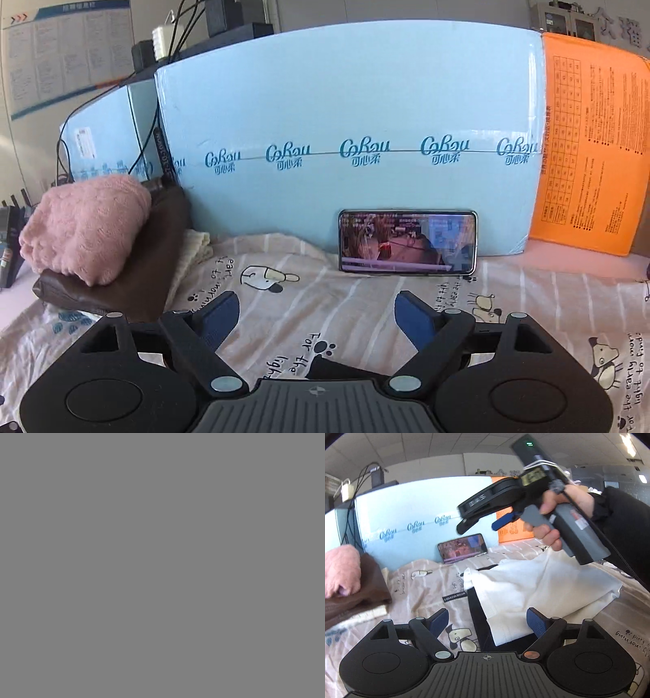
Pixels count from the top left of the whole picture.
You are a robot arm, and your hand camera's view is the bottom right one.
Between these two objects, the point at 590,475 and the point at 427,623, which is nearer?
the point at 427,623

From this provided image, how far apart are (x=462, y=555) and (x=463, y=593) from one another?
234 millimetres

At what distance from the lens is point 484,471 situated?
3434 mm

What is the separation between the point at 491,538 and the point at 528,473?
43.0cm

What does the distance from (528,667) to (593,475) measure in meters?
7.003

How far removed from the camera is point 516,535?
0.656 metres

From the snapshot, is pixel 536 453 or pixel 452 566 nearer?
pixel 536 453

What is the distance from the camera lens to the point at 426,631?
0.261ft

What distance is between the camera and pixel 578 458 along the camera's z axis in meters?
3.201

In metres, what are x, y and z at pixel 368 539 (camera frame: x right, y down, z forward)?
(-0.342, -0.097, 0.329)

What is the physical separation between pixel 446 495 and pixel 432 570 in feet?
0.812

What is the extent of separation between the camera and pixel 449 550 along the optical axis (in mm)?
471

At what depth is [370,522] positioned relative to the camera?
1.048ft

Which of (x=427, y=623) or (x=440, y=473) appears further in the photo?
(x=440, y=473)

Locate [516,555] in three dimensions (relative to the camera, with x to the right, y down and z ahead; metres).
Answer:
(0.082, -0.051, 0.440)

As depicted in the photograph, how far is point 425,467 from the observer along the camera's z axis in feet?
9.879

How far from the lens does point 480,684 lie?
4.4cm
